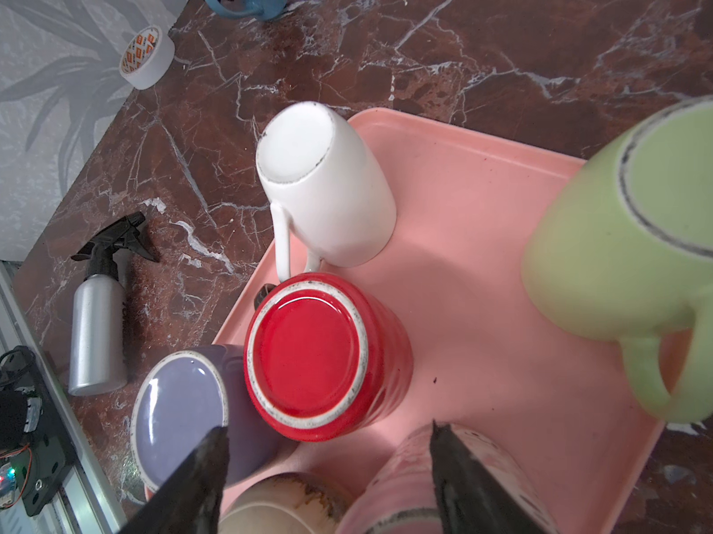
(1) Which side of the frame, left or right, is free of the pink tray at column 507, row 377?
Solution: Left
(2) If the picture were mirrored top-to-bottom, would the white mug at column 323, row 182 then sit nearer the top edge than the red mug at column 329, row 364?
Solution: No
